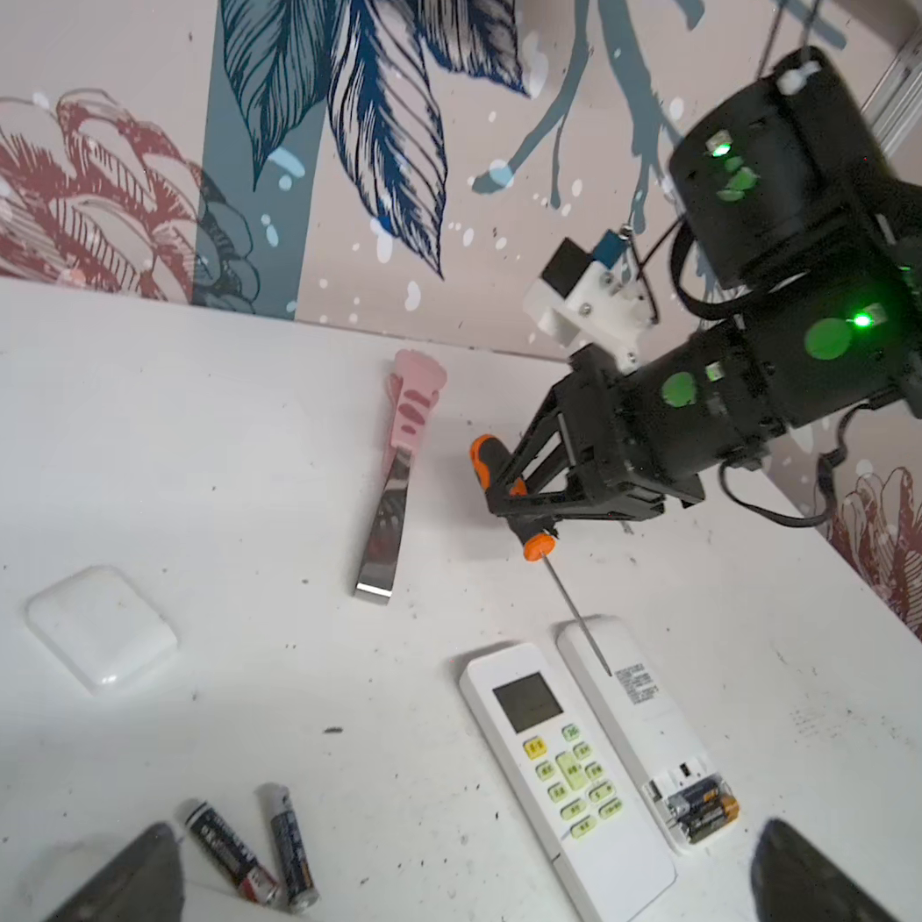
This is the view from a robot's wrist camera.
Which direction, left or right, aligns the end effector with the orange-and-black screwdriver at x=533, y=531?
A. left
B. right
B
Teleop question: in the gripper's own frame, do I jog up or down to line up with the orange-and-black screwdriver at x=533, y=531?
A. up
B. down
B
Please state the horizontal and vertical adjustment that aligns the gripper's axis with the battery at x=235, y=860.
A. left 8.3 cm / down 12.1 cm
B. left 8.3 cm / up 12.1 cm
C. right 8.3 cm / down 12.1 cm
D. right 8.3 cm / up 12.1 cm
A
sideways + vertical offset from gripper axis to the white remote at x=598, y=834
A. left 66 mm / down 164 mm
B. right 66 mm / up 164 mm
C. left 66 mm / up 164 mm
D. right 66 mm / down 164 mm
D
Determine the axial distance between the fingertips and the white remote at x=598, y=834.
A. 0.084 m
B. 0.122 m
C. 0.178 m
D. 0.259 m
B
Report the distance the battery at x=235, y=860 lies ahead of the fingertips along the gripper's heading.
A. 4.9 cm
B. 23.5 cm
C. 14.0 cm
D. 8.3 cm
D
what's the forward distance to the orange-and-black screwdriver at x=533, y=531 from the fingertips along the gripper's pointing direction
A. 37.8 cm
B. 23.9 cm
B
